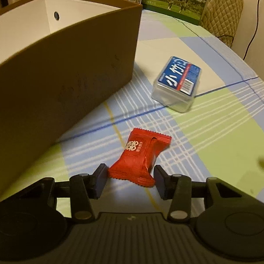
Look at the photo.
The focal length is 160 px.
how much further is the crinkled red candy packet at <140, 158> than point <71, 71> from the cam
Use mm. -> 21
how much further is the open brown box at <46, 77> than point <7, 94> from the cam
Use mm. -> 23
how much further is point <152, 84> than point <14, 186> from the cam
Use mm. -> 97
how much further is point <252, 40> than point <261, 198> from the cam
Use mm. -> 419
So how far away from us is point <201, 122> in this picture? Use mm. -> 216
